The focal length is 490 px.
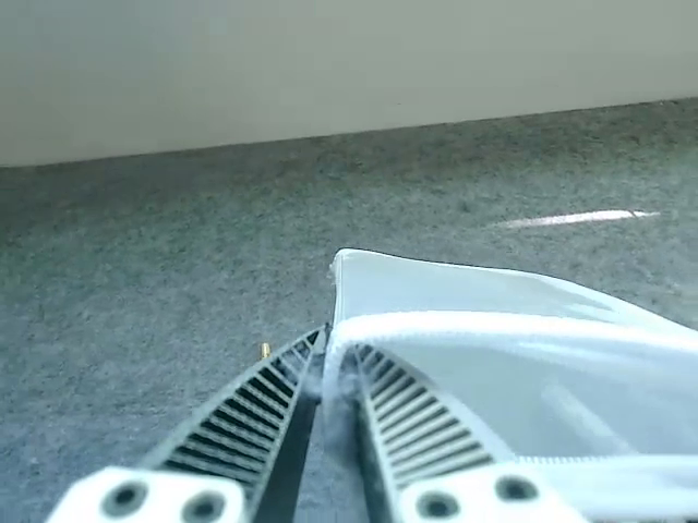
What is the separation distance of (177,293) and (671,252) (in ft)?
1.144

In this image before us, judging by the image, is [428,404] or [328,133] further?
[328,133]

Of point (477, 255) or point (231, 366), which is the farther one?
point (477, 255)

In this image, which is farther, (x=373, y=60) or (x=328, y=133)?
(x=328, y=133)

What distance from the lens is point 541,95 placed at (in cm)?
47.5

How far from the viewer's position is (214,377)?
30.3 cm

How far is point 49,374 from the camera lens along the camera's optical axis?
1.039ft

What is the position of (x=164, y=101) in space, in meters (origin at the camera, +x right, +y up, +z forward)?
(-0.173, 0.148, 0.463)

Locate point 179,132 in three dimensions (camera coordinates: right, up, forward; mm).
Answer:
(-166, 125, 485)

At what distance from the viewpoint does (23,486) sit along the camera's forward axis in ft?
0.873

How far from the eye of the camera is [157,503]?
2.83 inches

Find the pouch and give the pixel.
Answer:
[513, 360]

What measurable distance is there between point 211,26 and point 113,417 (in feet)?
1.042

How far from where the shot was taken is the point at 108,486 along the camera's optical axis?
7.4cm

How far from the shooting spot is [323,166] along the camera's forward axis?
0.454 metres

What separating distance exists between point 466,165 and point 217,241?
0.224 m

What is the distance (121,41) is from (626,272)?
438 mm

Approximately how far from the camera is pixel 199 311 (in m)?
0.342
